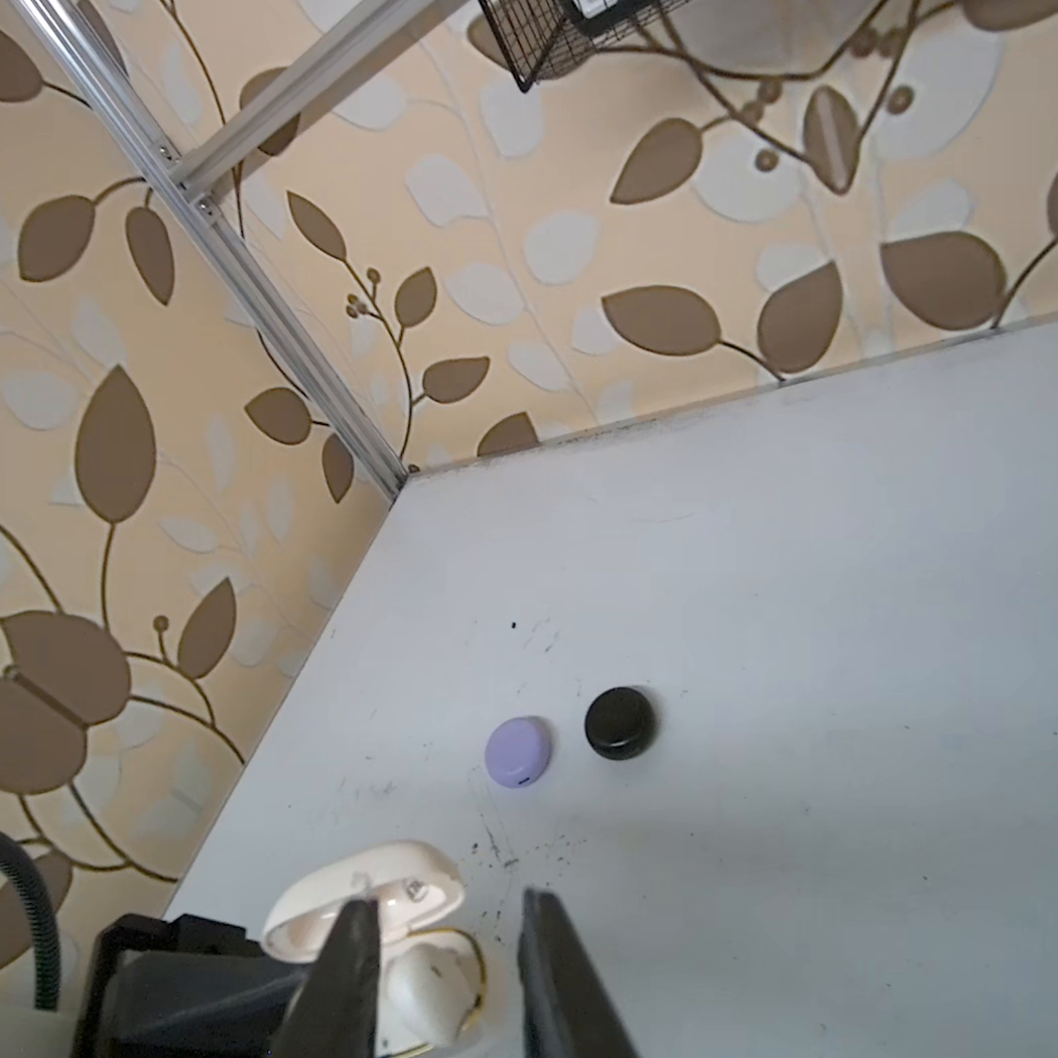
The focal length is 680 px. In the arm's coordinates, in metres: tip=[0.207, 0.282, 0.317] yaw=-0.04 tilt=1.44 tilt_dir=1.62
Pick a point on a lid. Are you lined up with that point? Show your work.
Lid: pixel (407, 877)
Spot straight below the gripper: below the image
Gap right in the image ≈ -0.041 m
Gap up in the image ≈ 0.043 m
Image right, in the arm's axes = (cos(yaw), sin(yaw)) = (cos(-0.04), sin(-0.04)) = (0.999, -0.040)
Image up, in the arm's axes = (-sin(yaw), cos(yaw)) = (0.040, 0.999)
Move = gap right × image right + gap up × image up = -0.041 × (0.999, -0.040) + 0.043 × (0.040, 0.999) = (-0.039, 0.045) m
New position = tip + move = (0.207, 0.282) + (-0.039, 0.045) = (0.168, 0.327) m
Length of the move = √((-0.039)² + 0.045²) = 0.060 m
Lined up (within 0.02 m)? 0.060 ≥ 0.02, so no
